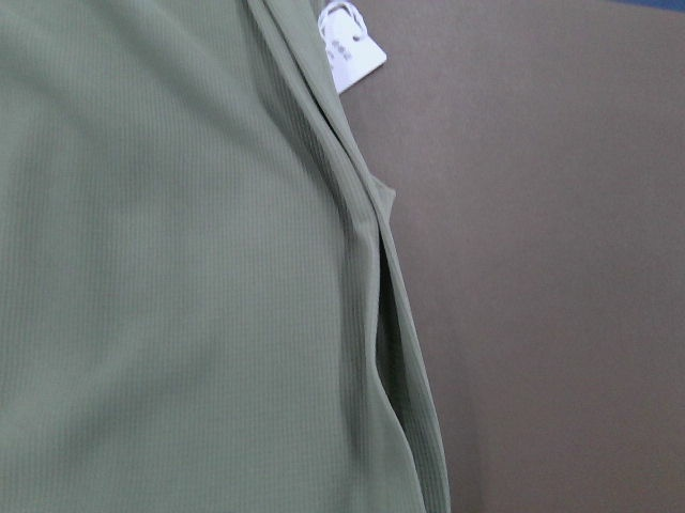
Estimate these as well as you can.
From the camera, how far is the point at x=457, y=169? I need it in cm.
26 cm
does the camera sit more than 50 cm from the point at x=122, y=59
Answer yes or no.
no
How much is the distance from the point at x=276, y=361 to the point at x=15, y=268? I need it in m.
0.12 m
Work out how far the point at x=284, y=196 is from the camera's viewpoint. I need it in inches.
9 in
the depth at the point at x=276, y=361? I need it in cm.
22 cm
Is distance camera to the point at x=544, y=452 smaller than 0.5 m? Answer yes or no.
yes
